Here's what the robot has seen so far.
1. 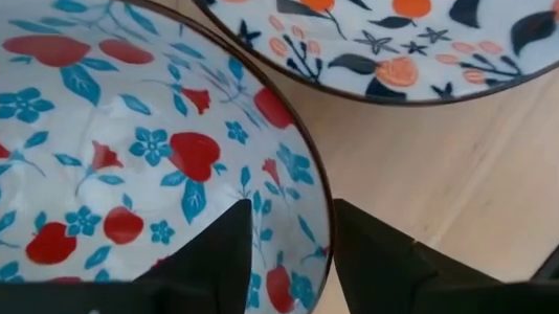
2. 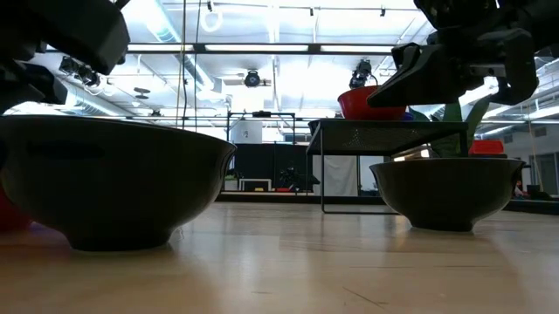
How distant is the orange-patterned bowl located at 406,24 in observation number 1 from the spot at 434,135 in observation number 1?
6.6 centimetres
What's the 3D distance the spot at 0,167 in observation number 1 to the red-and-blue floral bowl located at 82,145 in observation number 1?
2.5 centimetres
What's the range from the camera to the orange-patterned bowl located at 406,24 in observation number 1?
8.9 centimetres
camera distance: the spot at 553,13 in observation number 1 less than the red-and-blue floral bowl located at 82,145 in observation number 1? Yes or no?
Yes
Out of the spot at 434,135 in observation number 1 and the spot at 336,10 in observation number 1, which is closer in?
The spot at 336,10 in observation number 1
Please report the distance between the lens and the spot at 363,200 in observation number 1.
15.0 centimetres
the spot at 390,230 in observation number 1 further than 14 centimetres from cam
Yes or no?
No
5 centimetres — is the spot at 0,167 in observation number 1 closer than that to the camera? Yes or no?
No
